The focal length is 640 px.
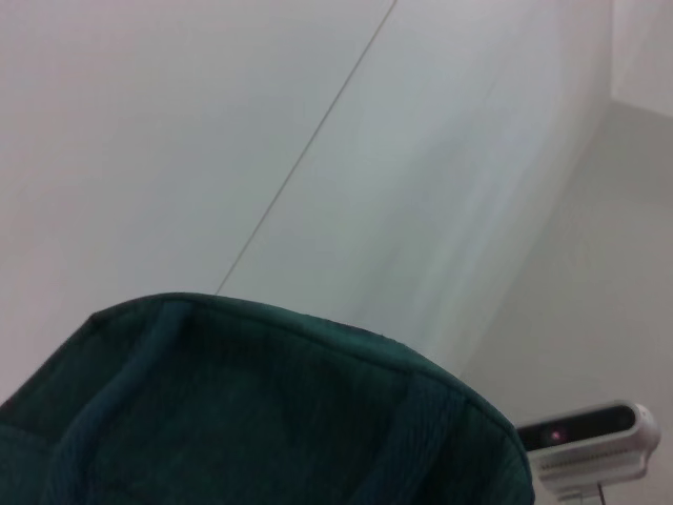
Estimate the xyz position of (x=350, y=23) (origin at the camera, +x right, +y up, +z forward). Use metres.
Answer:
(0.022, 0.247, 0.685)

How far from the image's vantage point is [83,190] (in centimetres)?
49.9

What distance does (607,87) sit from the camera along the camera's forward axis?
5.485 ft

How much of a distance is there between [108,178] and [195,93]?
0.347 feet

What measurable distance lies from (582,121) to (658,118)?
0.302 meters

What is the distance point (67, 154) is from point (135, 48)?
94 mm

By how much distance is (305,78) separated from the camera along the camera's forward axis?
26.02 inches

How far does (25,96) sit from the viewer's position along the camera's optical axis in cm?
43.4

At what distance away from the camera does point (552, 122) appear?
4.605 ft

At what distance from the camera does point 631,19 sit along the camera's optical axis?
1.496 meters

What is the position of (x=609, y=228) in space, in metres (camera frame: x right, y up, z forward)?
(0.733, 0.071, 1.696)

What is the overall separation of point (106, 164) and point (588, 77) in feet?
4.218

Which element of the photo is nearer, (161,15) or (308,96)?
(161,15)

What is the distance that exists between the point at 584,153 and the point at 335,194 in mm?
1192

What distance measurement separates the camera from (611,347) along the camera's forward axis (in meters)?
1.605

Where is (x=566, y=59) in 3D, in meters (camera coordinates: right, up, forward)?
(0.472, 0.394, 1.294)

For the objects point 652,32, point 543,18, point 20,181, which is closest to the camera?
point 20,181

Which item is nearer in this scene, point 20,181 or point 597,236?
point 20,181

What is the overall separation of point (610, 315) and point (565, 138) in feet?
1.519

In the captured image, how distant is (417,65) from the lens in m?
0.832

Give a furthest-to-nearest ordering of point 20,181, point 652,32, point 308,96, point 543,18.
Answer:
point 652,32
point 543,18
point 308,96
point 20,181

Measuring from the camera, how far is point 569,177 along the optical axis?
1.725 meters
